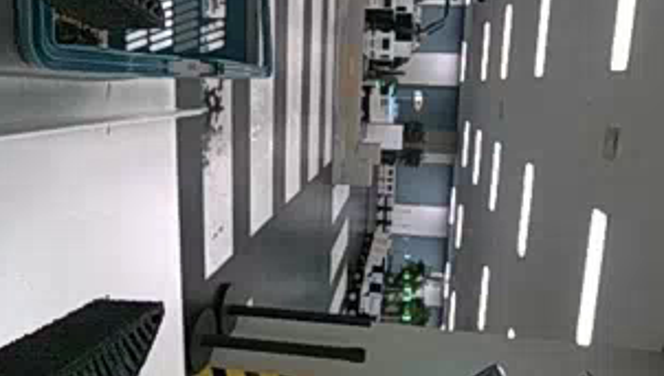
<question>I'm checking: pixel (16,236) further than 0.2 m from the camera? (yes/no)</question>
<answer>yes</answer>
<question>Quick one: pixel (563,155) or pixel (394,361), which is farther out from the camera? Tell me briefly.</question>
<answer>Pixel (563,155) lies farther out.</answer>
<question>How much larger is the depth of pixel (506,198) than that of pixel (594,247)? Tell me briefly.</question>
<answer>Something like 3.44 m.</answer>
